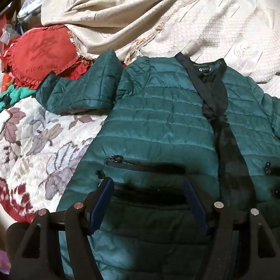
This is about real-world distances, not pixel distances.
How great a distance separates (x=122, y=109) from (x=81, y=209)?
235 mm

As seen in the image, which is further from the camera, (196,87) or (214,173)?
(196,87)

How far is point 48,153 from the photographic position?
0.242m

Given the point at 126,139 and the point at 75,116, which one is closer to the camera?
the point at 126,139

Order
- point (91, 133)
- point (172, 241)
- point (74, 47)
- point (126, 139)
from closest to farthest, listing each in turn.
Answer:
point (172, 241) → point (126, 139) → point (91, 133) → point (74, 47)

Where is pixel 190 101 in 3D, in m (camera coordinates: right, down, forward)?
(0.123, -0.095, 0.298)

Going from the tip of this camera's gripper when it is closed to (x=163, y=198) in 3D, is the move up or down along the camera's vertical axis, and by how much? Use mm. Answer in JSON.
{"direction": "down", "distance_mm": 29}

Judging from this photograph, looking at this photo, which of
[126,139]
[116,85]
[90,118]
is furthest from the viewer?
[90,118]

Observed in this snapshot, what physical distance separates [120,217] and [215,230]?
0.111 m

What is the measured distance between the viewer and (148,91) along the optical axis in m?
0.319

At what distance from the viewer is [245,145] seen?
0.187m

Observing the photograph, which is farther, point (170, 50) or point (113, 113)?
point (170, 50)

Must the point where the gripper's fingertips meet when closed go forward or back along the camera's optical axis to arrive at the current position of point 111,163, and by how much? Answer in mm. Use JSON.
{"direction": "forward", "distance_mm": 54}

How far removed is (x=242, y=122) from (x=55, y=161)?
1.390ft

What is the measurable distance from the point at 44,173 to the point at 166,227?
0.242 m

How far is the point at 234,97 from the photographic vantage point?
28.5cm

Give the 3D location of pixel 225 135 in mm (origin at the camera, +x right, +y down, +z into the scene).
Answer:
(157, -10, 206)

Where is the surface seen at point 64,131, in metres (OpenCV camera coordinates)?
(-0.193, -0.023, 0.297)

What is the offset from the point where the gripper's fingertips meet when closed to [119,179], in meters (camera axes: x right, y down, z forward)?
(-0.036, 0.011, 0.038)

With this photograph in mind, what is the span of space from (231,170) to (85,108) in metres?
0.306

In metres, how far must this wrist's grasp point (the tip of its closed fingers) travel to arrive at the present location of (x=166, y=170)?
0.048

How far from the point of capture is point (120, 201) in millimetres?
144

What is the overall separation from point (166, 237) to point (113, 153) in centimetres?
13.5

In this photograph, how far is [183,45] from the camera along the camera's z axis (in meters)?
0.323

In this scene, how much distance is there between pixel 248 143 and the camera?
0.189 meters

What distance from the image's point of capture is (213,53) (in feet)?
1.102

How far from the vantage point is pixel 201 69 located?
313 mm
